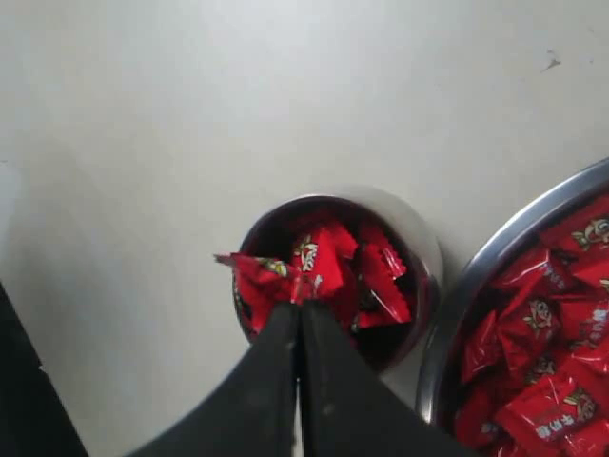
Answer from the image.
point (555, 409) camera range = 18 cm.
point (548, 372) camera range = 19 cm.
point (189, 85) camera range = 27 cm.
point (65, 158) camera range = 30 cm.
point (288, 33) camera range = 25 cm.
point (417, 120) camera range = 23 cm.
